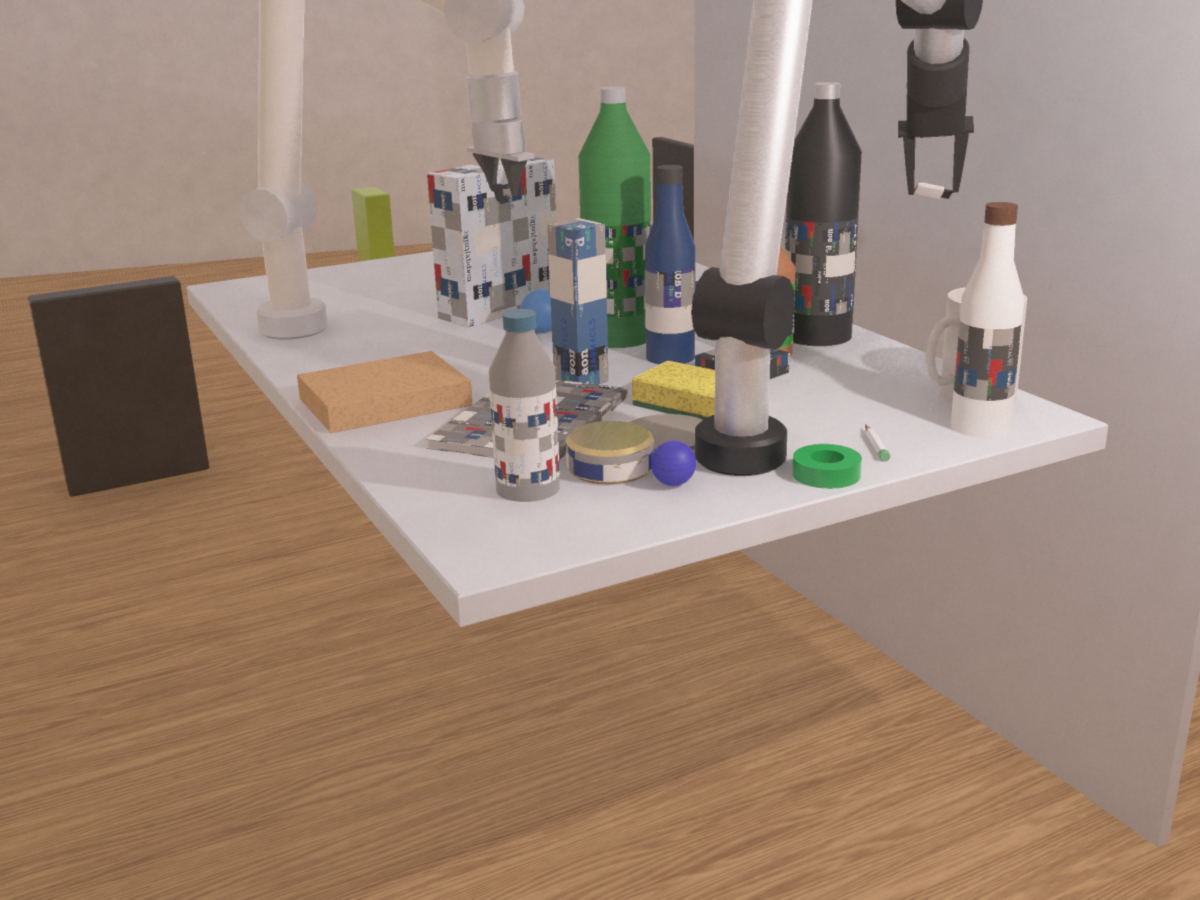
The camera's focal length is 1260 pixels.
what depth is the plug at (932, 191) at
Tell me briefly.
Somewhere near 5.3 ft.

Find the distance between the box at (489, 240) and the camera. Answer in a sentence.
I'd say 5.5 ft.

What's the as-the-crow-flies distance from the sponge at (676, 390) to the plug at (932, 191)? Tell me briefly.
Roughly 1.6 ft in a straight line.

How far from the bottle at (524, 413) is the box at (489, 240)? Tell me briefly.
About 2.0 ft.

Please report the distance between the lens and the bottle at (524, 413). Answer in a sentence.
It's about 3.7 ft away.

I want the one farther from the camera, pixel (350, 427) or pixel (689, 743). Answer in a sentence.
Pixel (689, 743) sits farther back.

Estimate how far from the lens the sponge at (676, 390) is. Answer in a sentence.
That's 4.4 ft.

